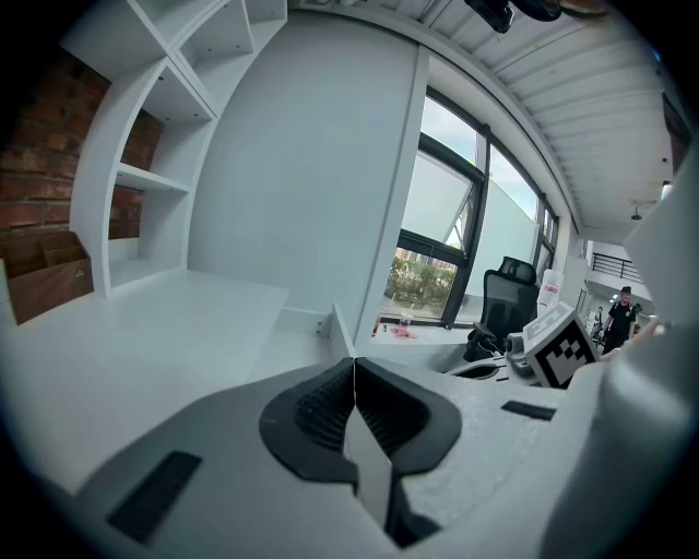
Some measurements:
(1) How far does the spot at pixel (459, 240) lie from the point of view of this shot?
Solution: I'd say 1.411 meters.
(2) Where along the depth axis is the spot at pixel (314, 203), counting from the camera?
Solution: The depth is 0.736 meters.
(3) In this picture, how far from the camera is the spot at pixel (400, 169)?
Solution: Somewhere near 0.788 meters.
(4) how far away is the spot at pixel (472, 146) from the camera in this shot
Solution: Maybe 1.207 meters.
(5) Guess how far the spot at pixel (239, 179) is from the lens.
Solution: Approximately 0.623 meters.
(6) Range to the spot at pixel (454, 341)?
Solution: The spot at pixel (454, 341) sits about 1.211 meters away.
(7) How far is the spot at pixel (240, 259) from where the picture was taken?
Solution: 0.710 meters.
